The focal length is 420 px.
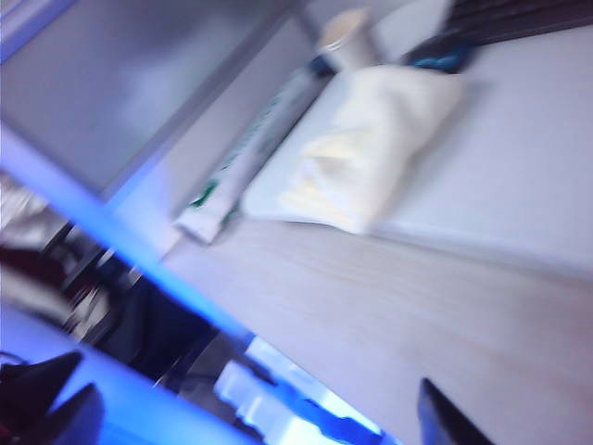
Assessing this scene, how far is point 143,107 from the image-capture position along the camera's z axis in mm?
767

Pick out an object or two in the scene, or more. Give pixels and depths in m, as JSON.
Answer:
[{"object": "tabletop", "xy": [445, 306], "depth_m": 0.375}, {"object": "cloth", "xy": [372, 149], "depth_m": 0.423}]

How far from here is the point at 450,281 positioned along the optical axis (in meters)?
0.39

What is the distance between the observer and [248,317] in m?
0.54

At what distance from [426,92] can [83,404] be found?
1.389ft

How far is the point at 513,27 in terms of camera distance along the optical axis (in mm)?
458

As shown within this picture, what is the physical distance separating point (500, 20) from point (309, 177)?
27.7cm

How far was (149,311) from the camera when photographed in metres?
1.13

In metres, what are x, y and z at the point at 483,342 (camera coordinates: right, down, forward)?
(0.143, 0.096, 0.334)

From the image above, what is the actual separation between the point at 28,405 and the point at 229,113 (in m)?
0.60

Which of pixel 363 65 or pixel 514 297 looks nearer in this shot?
pixel 514 297

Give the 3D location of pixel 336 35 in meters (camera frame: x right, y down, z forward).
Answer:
(0.047, -0.250, 0.571)

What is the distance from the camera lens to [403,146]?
0.40 m

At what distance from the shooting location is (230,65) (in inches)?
32.52

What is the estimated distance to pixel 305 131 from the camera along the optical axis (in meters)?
0.66

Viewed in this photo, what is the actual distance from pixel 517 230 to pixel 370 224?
0.441 feet

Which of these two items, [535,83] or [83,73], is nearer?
[535,83]

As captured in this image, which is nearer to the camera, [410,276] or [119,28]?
[410,276]
